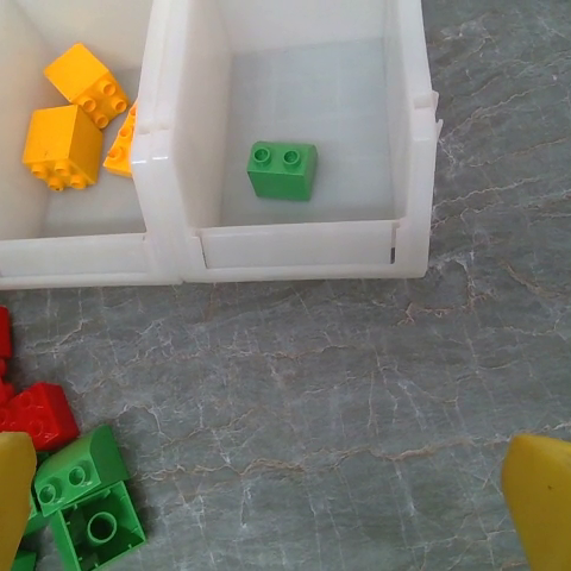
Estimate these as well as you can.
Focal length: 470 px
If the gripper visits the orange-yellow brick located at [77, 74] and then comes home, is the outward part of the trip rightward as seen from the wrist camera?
no
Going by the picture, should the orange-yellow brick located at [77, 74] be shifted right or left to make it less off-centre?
right
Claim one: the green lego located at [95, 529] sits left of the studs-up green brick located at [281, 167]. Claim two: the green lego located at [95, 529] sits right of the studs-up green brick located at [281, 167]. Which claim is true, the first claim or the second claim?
the first claim
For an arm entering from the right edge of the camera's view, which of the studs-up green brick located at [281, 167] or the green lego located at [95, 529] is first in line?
the studs-up green brick
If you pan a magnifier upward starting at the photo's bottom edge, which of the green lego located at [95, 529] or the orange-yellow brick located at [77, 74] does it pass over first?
the green lego
